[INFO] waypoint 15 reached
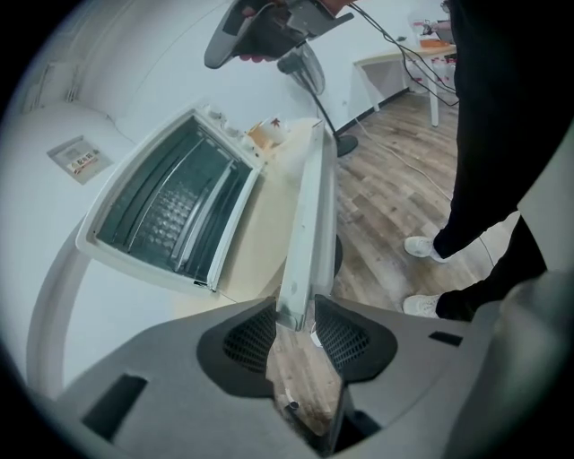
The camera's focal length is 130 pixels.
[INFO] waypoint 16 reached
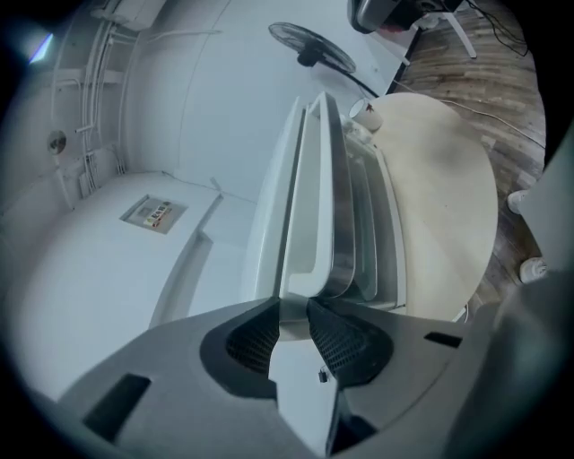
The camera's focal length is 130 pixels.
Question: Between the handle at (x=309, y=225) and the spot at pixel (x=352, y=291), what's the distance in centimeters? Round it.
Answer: 15

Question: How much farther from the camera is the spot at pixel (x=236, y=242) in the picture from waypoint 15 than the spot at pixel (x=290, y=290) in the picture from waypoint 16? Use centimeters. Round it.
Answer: 18

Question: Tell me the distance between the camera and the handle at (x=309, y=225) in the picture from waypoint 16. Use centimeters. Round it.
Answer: 13

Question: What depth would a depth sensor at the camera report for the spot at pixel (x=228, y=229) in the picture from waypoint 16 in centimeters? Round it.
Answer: 126

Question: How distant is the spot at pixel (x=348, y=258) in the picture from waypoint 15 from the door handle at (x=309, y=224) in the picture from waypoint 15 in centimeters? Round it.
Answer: 86

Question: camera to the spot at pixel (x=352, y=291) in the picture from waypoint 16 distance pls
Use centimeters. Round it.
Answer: 20

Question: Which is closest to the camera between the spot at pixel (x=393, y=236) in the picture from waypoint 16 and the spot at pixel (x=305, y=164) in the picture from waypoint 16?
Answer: spot at pixel (x=305, y=164) in the picture from waypoint 16

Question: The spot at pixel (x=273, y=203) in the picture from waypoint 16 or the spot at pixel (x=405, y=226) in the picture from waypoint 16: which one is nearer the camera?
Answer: spot at pixel (x=273, y=203) in the picture from waypoint 16

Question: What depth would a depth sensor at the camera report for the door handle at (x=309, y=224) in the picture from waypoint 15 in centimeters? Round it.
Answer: 12

